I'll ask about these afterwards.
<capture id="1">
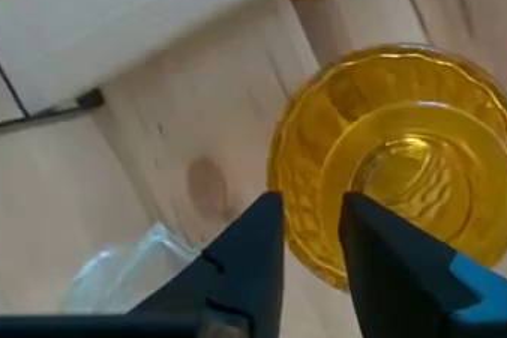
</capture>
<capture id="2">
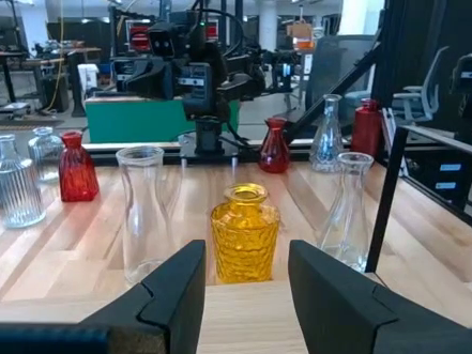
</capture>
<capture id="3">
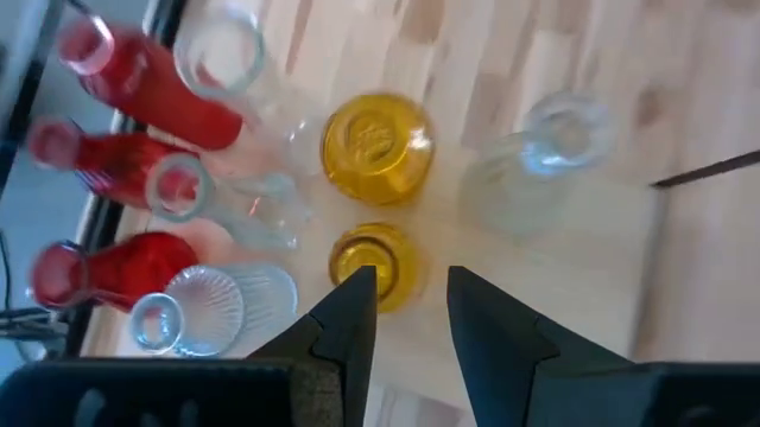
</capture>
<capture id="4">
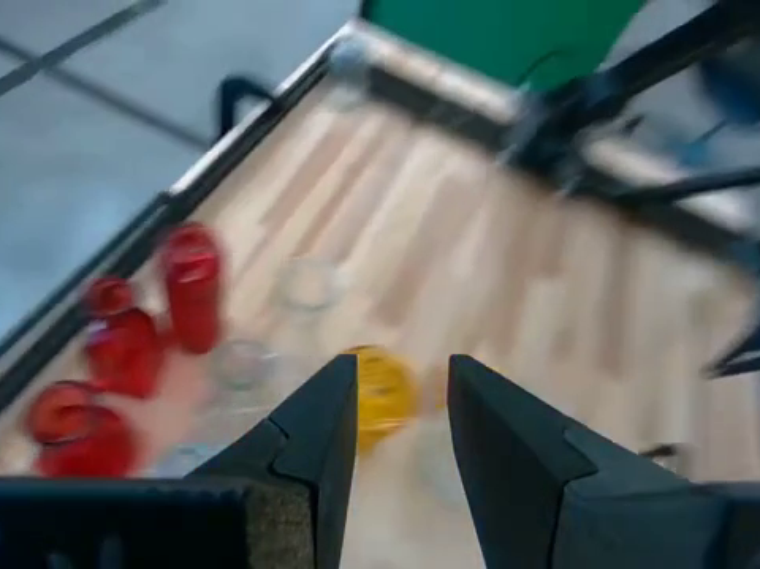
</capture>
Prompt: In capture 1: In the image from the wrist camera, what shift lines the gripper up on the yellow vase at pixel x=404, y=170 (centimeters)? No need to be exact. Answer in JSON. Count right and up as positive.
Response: {"right_cm": 2, "up_cm": 1}

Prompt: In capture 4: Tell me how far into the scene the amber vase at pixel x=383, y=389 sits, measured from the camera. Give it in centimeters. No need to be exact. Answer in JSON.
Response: {"result_cm": 37}

